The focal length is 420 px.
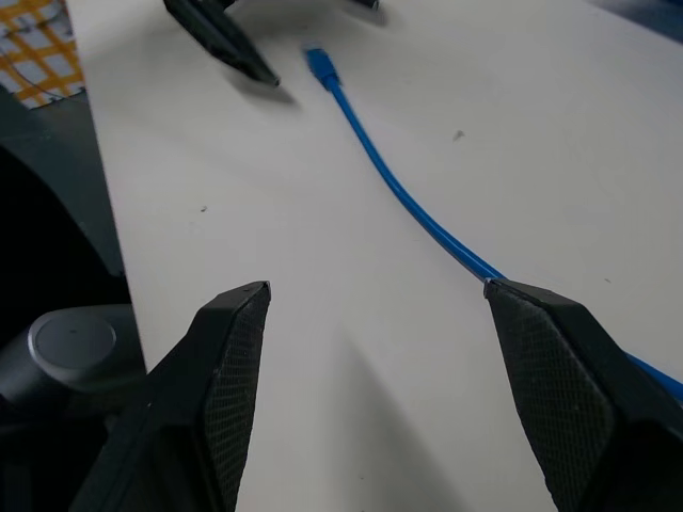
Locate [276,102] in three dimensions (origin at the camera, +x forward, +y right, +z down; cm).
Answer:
(23.2, -3.3, -8.4)

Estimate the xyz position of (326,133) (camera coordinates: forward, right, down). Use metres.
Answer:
(0.214, -0.005, -0.062)

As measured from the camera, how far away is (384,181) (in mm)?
193

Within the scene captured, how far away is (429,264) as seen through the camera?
6.56 inches

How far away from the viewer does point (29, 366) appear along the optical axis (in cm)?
32.9

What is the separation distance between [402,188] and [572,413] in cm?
13.3

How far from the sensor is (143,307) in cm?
19.6

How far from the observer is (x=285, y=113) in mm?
226

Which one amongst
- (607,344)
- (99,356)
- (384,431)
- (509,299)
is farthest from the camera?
(99,356)

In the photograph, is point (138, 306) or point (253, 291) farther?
point (138, 306)

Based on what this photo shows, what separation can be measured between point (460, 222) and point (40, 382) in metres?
0.35

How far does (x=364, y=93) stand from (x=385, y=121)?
0.03 m

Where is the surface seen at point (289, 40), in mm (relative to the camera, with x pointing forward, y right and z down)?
(256, -28, -132)

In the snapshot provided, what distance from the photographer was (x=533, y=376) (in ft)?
0.26

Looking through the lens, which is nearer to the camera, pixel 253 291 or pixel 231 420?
pixel 231 420

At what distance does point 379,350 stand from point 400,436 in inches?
1.20

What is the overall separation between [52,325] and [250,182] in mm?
256

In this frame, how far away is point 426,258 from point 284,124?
0.11 m

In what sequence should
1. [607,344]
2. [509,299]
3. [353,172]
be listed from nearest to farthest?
1. [607,344]
2. [509,299]
3. [353,172]

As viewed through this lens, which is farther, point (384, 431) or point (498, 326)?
point (384, 431)

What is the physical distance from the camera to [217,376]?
0.206ft

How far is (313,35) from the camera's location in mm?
253

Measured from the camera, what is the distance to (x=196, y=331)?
0.07 meters
